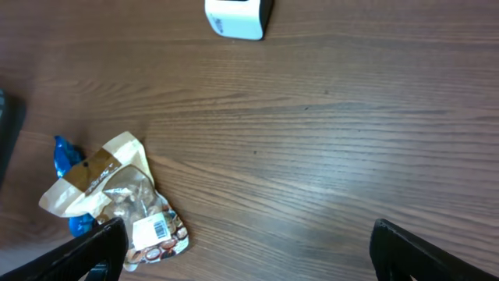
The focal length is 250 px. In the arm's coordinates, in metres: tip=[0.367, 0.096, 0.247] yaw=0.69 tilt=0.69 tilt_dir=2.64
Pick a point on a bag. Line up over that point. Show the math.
Bag: pixel (117, 194)
Going straight down, the gripper lands at: (304, 203)
Offset right in the image ≈ -0.269 m
Offset up in the image ≈ 0.008 m
Image right, in the arm's axes = (cos(yaw), sin(yaw)) = (cos(0.69), sin(0.69)) = (0.771, 0.637)
Image up, in the arm's axes = (-sin(yaw), cos(yaw)) = (-0.637, 0.771)
Move = offset right × image right + offset up × image up = -0.269 × (0.771, 0.637) + 0.008 × (-0.637, 0.771) = (-0.212, -0.165) m
Target = tip + move = (0.367, 0.096) + (-0.212, -0.165) = (0.155, -0.069) m
Distance to move = √((-0.212)² + (-0.165)²) = 0.269 m
Lined up before moving (within 0.02 m)? 0.269 ≥ 0.02, so no
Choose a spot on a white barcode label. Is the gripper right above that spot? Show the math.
White barcode label: pixel (153, 229)
Going straight down, the gripper lands at: (304, 203)
Offset right in the image ≈ -0.209 m
Offset up in the image ≈ -0.039 m
Image right, in the arm's axes = (cos(yaw), sin(yaw)) = (cos(0.69), sin(0.69)) = (0.771, 0.637)
Image up, in the arm's axes = (-sin(yaw), cos(yaw)) = (-0.637, 0.771)
Move = offset right × image right + offset up × image up = -0.209 × (0.771, 0.637) + (-0.039) × (-0.637, 0.771) = (-0.136, -0.163) m
Target = tip + move = (0.367, 0.096) + (-0.136, -0.163) = (0.231, -0.067) m
Distance to move = √((-0.136)² + (-0.163)²) = 0.212 m
Lined up (within 0.02 m)? 0.212 ≥ 0.02, so no
